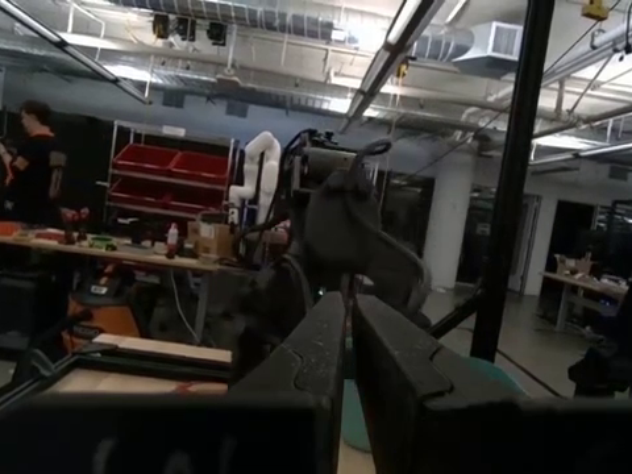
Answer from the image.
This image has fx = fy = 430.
**depth check: the point at (568,30) vs the point at (307,341), which is farther
Reply in plain English.**
Of the point at (568,30) and the point at (307,341), the one farther from the camera is the point at (568,30).

**depth of the point at (148,24)
Reply in plain English.**
The point at (148,24) lies at roughly 4.27 metres from the camera.

**Of the point at (213,366) and the point at (449,246), which lies nearer to the camera? Reply in plain English.**
Depth-wise, of the point at (213,366) and the point at (449,246), the nearer is the point at (213,366).

**please estimate depth for the point at (131,92)
Reply in plain English.**
Relative to the camera, the point at (131,92) sits at a depth of 4.96 metres.

**What's the range from the camera to the point at (198,306)? Reply in plain English.**
Looking through the camera, the point at (198,306) is about 3.36 metres away.

**how far apart the point at (307,341) and the point at (449,246)
Reply in plain English.**
The straight-line distance between the point at (307,341) and the point at (449,246) is 5.11 metres.

**How far is the point at (198,306) away from the point at (131,92)? Reply in plain English.**
Between the point at (198,306) and the point at (131,92), the distance is 3.01 metres.

